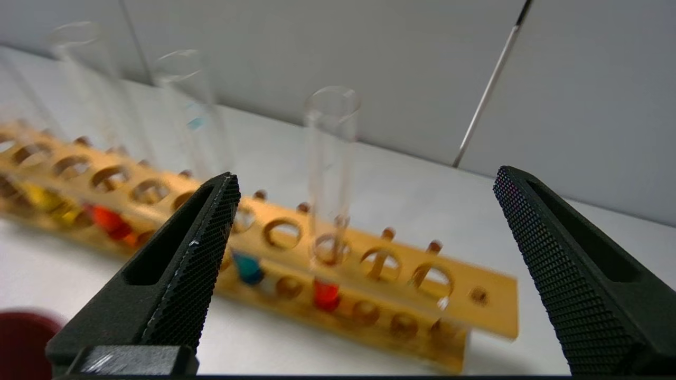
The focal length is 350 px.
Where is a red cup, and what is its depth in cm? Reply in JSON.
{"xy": [29, 328], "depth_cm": 15.8}
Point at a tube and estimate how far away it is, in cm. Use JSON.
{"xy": [179, 74], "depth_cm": 12.1}
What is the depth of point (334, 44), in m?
0.328
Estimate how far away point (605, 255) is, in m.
0.085
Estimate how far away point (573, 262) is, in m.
0.082
